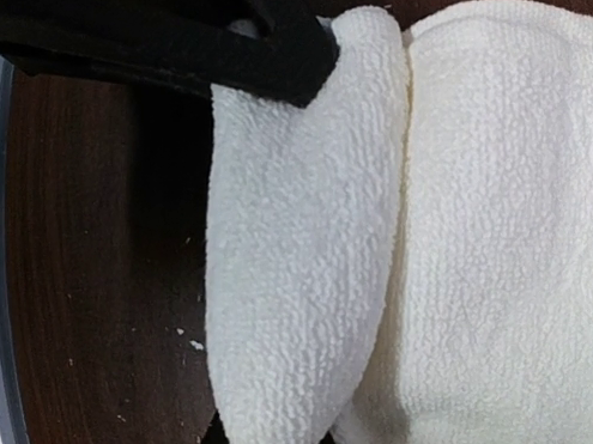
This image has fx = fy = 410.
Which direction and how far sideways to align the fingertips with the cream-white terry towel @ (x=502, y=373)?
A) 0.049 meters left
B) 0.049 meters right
B) 0.049 meters right
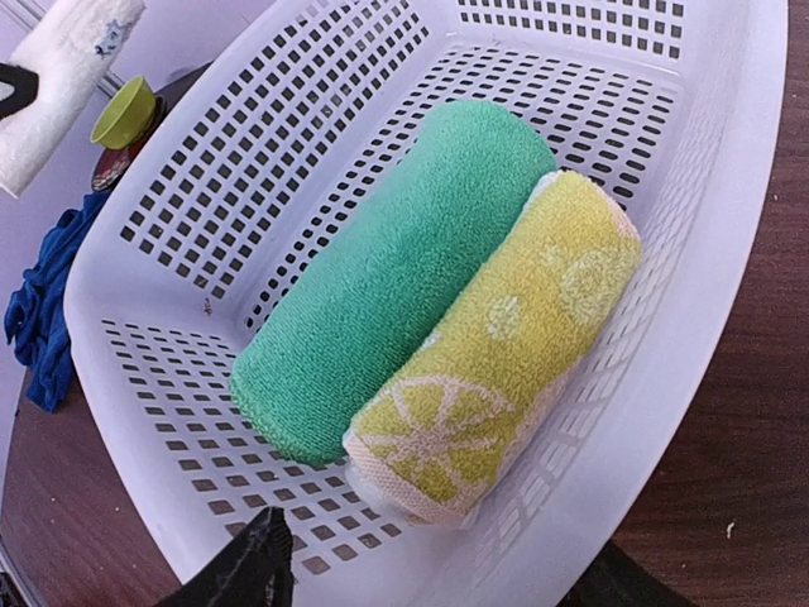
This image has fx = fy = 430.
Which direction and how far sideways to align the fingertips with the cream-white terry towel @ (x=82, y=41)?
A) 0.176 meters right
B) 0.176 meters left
B) 0.176 meters left
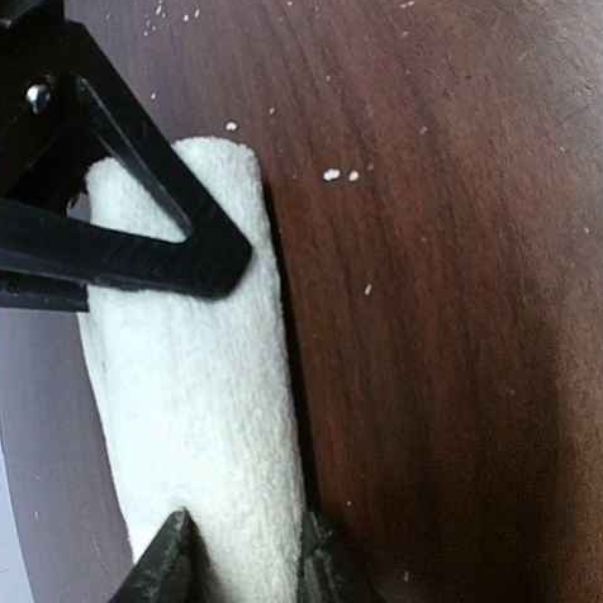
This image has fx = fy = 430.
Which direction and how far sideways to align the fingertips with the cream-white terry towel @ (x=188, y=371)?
0.013 meters left
